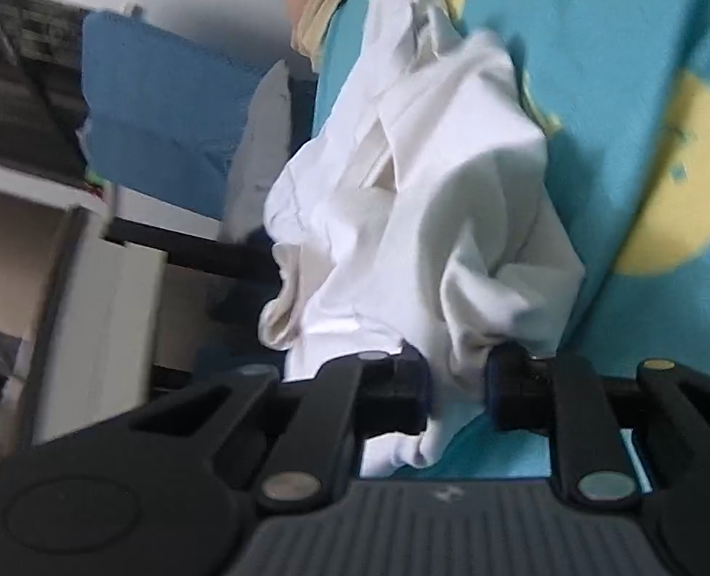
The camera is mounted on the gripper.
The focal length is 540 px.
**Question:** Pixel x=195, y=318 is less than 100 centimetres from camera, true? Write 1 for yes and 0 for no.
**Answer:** 0

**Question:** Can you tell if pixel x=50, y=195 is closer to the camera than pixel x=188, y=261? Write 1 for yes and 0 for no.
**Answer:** 0

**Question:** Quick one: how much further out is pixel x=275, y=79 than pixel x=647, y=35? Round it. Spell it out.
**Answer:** ninety-three centimetres

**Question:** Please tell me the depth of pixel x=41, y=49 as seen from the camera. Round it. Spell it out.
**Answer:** one hundred forty centimetres

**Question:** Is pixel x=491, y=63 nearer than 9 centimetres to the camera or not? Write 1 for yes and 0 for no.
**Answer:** 0

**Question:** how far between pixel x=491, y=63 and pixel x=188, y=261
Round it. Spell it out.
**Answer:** eighty-four centimetres

